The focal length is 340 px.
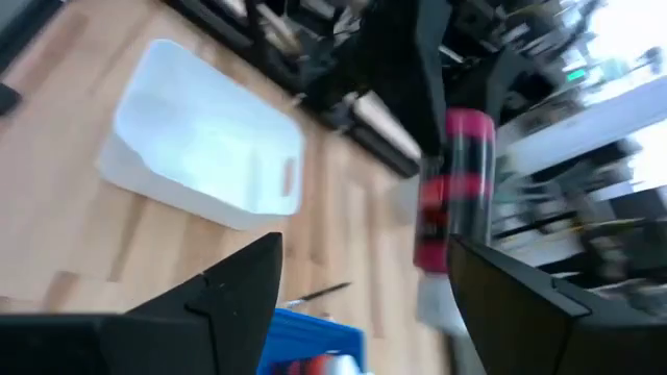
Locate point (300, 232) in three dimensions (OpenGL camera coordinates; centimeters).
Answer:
(-4.8, -6.2, -48.8)

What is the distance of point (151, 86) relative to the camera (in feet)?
1.21

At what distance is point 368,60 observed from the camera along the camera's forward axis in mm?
187

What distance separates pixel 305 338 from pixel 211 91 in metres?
0.31

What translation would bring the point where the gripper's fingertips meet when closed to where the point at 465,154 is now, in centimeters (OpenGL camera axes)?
(5.0, 3.5, -4.6)

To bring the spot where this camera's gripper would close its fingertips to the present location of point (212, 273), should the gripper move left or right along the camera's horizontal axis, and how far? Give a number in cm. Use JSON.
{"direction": "left", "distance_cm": 3.8}

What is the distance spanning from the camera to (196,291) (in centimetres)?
6.6

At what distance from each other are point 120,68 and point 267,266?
0.40 metres

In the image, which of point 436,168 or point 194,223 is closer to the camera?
point 436,168

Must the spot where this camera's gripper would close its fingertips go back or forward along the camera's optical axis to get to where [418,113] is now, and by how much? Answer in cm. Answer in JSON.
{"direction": "forward", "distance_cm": 5.4}

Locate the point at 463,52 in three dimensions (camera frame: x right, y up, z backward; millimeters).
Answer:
(80, 85, -209)

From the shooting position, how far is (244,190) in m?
0.44

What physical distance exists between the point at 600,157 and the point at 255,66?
15.128 feet

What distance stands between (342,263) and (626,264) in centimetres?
330.2

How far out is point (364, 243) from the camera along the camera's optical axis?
1.933 feet

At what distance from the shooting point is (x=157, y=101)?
0.39 metres

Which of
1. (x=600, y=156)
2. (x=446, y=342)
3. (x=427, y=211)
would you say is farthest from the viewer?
(x=600, y=156)

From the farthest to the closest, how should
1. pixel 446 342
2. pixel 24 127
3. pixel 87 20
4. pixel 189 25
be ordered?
1. pixel 446 342
2. pixel 189 25
3. pixel 87 20
4. pixel 24 127

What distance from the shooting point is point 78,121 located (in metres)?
0.33

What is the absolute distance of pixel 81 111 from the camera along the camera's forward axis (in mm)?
330

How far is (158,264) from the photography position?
0.33 metres

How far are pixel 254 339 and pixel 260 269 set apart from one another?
17 millimetres

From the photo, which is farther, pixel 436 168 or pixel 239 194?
pixel 239 194

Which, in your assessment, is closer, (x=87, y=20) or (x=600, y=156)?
(x=87, y=20)

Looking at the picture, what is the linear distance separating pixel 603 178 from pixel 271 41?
442.1 cm

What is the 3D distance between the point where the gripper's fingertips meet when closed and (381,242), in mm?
535

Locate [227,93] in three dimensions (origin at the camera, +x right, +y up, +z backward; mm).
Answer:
(-125, 113, -396)
